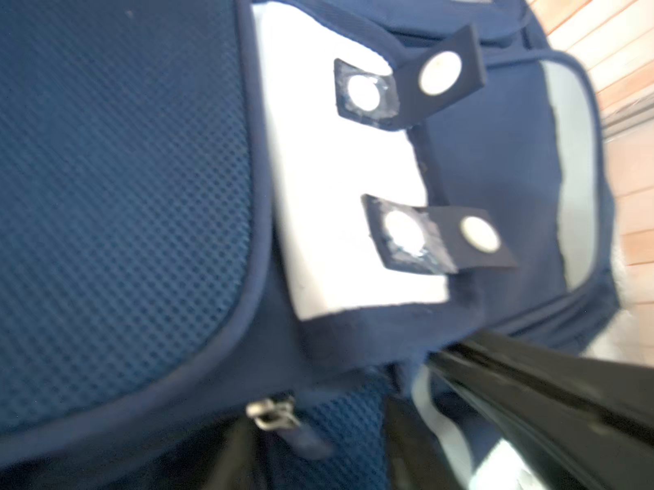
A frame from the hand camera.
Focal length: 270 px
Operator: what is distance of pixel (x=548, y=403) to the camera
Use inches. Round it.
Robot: 3 in
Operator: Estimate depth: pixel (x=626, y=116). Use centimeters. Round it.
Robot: 56 cm
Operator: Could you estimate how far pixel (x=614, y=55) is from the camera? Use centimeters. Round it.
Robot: 47 cm
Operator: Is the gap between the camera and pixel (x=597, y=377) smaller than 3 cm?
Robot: No
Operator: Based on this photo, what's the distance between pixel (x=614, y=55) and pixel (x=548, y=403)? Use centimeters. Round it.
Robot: 65 cm
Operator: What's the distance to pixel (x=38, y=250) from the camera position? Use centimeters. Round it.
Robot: 5 cm
